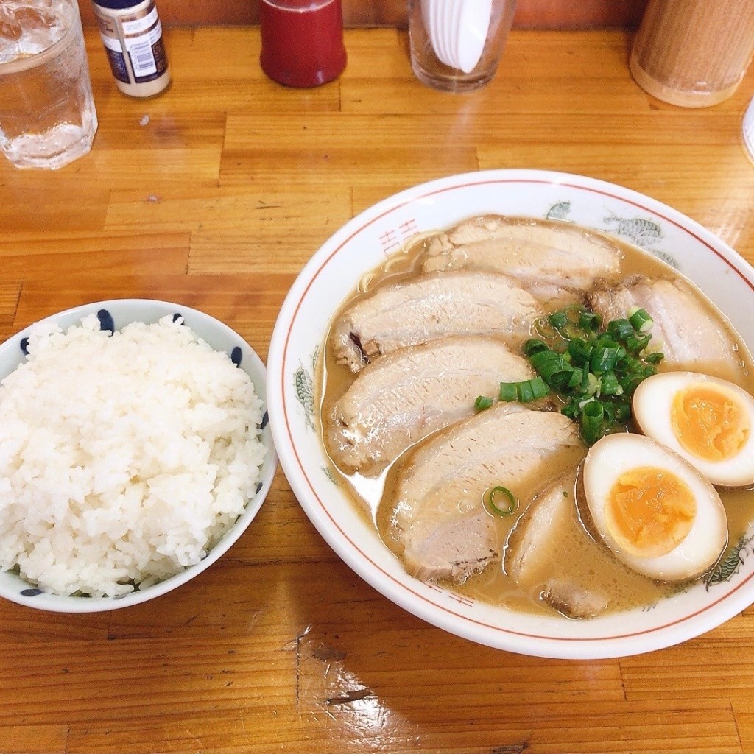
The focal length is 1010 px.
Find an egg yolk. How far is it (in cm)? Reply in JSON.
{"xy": [649, 511], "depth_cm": 35.2}
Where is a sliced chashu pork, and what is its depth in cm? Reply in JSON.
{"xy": [432, 314], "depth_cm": 39.7}
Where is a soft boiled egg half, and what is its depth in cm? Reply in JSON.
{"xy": [654, 508], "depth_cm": 35.2}
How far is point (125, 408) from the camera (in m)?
0.36
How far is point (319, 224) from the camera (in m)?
0.46
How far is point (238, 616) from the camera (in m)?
0.36
